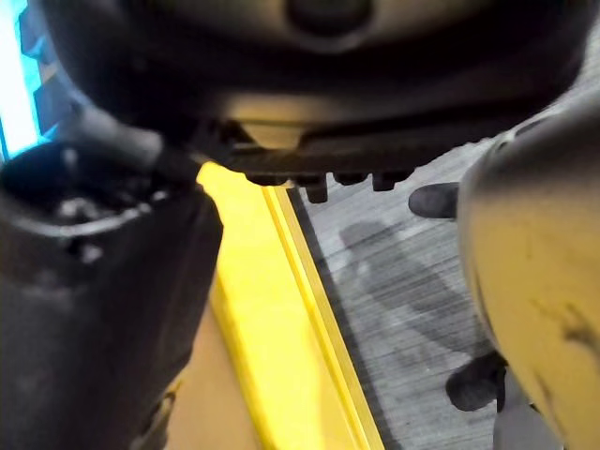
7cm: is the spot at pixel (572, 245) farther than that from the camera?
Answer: Yes
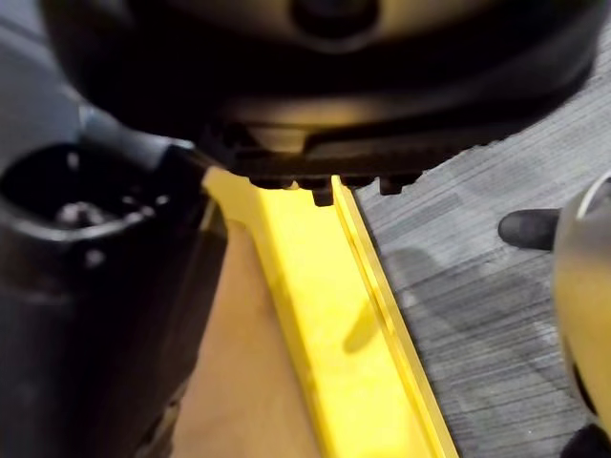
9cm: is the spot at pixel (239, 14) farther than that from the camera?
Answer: No
